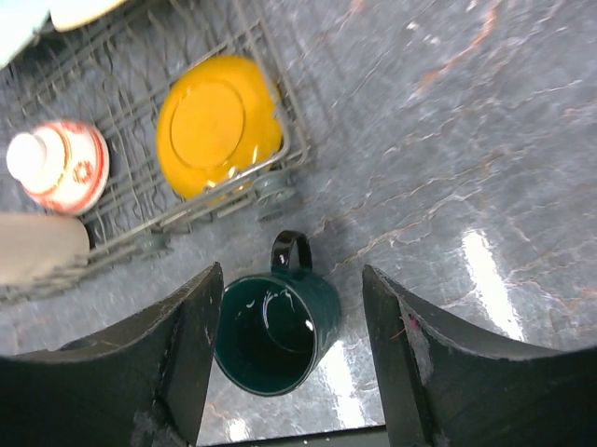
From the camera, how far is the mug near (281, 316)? Around 34.0 cm
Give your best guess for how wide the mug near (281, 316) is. Around 10.7 cm
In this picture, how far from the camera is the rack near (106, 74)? Around 43.9 cm
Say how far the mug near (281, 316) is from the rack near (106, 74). Around 35.9 cm
